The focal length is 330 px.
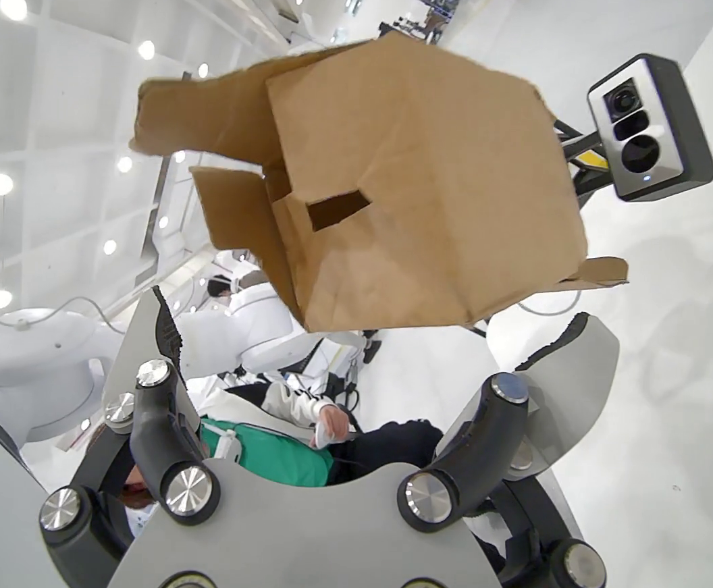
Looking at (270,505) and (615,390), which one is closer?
(270,505)

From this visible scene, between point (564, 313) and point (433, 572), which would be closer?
point (433, 572)

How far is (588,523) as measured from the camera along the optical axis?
0.931ft

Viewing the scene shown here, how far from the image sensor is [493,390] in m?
0.080

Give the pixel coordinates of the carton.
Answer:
[419, 195]

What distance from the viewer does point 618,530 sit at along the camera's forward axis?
0.262m

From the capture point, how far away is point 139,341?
0.302ft

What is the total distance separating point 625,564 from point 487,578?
30.9cm

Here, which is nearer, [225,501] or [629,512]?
[225,501]

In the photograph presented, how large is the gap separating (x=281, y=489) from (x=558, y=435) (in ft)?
0.213

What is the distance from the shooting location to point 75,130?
9.039 ft

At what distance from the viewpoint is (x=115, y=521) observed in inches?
2.56

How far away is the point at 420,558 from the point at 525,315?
0.463 metres

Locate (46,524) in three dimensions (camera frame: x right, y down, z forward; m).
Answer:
(-0.061, 0.046, 0.056)

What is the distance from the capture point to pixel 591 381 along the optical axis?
8.4 cm

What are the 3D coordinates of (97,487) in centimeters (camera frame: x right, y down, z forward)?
(-5.9, 4.5, 6.8)

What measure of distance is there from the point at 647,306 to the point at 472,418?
13.85 inches

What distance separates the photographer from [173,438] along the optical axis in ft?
0.223
